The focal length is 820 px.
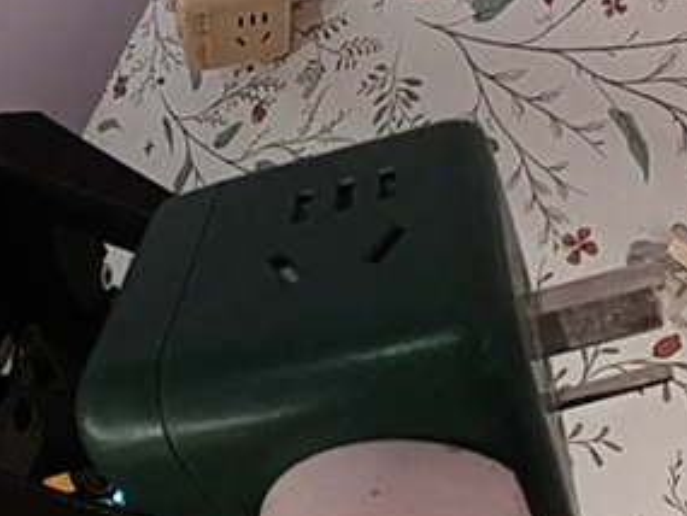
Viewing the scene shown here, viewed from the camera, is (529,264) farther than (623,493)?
Yes

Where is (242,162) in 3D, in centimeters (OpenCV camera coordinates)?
(-5.6, -5.2, 44.7)

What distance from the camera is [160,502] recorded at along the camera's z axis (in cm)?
10.3

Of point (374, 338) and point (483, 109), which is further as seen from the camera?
point (483, 109)

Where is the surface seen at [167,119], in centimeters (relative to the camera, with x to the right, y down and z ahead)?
(-11.1, -8.5, 50.3)

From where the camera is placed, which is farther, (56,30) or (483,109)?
(56,30)

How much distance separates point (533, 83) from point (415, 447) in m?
0.274

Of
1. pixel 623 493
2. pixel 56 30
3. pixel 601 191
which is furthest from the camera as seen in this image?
pixel 56 30

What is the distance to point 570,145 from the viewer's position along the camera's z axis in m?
0.321

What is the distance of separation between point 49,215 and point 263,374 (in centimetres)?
8.1

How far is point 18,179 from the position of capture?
150mm

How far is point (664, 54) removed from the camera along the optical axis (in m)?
0.300

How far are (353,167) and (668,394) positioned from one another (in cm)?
20.2

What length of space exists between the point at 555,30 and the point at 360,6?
119mm

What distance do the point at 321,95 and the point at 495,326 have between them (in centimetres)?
34.4

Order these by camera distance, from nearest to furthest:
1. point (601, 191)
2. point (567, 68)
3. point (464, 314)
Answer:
1. point (464, 314)
2. point (601, 191)
3. point (567, 68)

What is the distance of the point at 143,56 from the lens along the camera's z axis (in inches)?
21.24

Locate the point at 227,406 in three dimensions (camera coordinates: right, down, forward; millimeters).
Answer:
(-13, 17, 94)

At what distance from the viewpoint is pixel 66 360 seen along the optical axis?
0.583ft

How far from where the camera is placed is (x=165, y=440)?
0.316ft

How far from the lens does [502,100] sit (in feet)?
1.136

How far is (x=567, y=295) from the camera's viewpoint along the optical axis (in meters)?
0.118

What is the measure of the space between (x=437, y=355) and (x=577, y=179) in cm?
24.6
